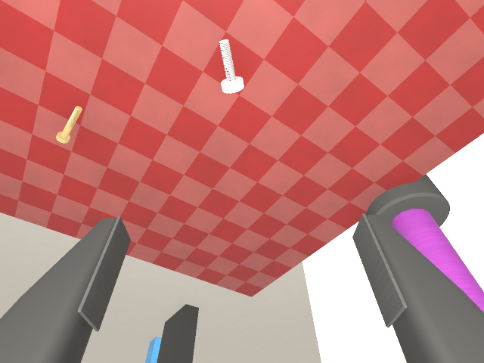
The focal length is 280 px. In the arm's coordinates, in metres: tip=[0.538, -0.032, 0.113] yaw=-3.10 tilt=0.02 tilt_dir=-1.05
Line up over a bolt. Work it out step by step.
Bolt: at (231, 80)
Where the gripper would land: (241, 55)
Error right in the picture ≈ -0.009 m
Error up in the picture ≈ -0.017 m
Picture right, in the arm's axes = (cos(yaw), sin(yaw)) = (cos(-3.10), sin(-3.10)) = (-0.999, -0.042)
Picture up, in the arm's axes = (-sin(yaw), cos(yaw)) = (0.042, -0.999)
Move = error right * picture right + error up * picture up = -0.009 * (-0.999, -0.042) + (-0.017) * (0.042, -0.999) = (0.008, 0.017) m
Goal = tip + move = (0.538, -0.032) + (0.008, 0.017) = (0.546, -0.015) m
Length of the move = sqrt(0.008^2 + 0.017^2) = 0.019 m
Lined up before the move (within 0.02 m)? 0.019 < 0.02, so yes
